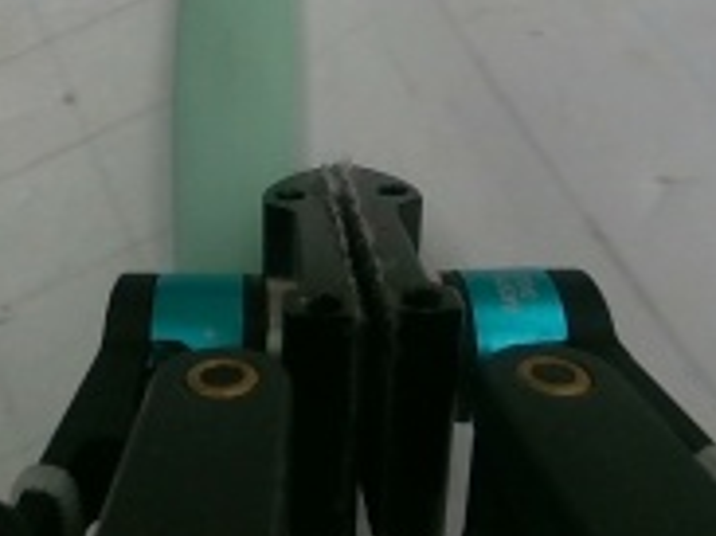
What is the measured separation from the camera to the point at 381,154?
11.9cm

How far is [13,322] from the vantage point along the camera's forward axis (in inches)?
4.40

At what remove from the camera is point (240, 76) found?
0.121 metres

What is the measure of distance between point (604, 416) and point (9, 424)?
0.246 ft

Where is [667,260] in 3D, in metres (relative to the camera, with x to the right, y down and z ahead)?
(0.039, -0.001, 0.114)

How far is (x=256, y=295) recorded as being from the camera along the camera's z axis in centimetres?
8.2

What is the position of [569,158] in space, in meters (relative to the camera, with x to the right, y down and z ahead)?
(0.028, -0.015, 0.119)

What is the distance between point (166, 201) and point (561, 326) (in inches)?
2.38

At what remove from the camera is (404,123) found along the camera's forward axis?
0.121 meters

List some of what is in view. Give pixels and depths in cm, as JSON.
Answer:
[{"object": "mint-green handle", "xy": [240, 72], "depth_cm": 12.2}]

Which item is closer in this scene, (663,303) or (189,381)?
(189,381)

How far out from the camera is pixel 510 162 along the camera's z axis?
0.389ft

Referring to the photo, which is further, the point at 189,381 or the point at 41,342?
the point at 41,342

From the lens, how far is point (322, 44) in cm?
12.6

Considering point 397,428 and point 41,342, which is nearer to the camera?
point 397,428

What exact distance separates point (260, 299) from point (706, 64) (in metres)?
0.077

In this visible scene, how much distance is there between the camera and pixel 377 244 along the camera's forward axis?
0.084 metres
